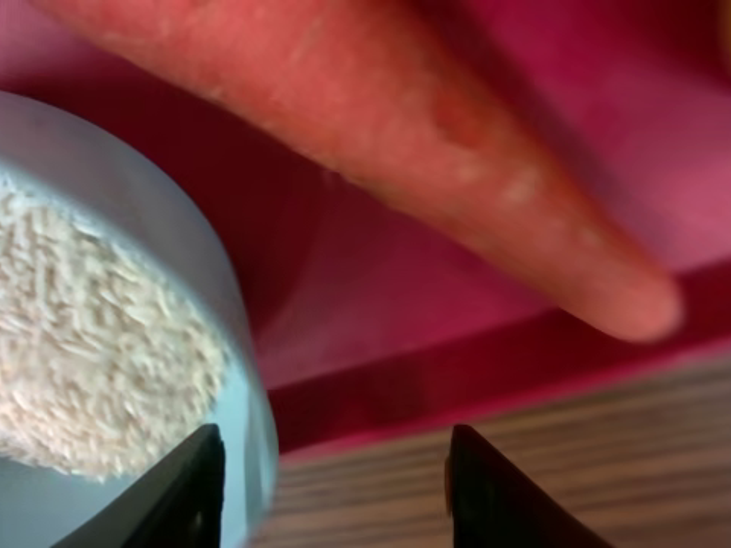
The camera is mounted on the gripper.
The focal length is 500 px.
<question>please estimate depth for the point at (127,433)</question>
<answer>I'd say 12.1 cm.</answer>
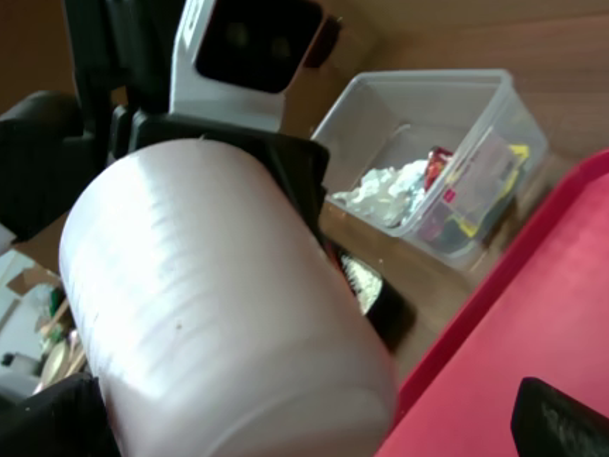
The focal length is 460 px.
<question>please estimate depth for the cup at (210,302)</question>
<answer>I'd say 9.1 cm.</answer>
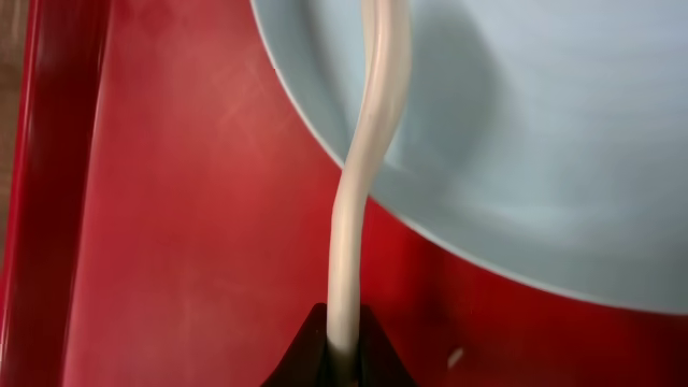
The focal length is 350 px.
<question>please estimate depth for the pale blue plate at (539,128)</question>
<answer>I'd say 8.9 cm.</answer>
